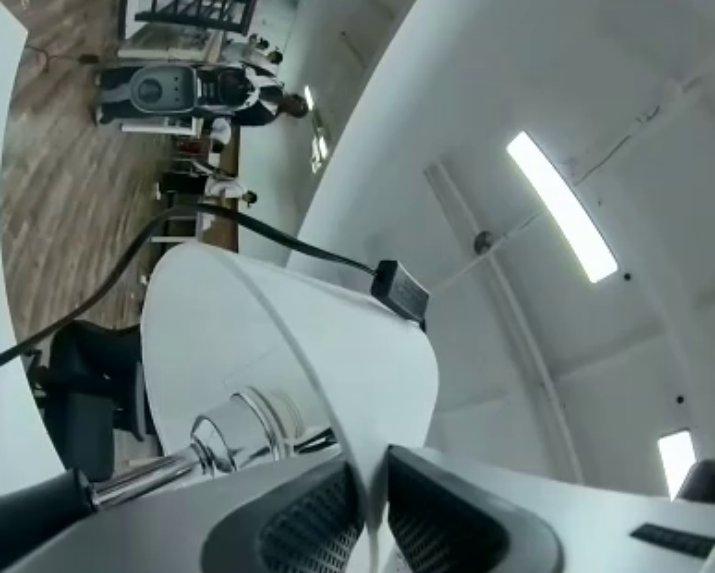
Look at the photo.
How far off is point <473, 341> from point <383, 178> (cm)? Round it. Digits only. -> 236
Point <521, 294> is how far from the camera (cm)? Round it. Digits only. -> 257
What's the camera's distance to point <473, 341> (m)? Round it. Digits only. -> 2.96
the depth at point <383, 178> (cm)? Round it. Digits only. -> 361
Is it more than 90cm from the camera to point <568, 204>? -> Yes.
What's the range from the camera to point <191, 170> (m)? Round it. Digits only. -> 4.73
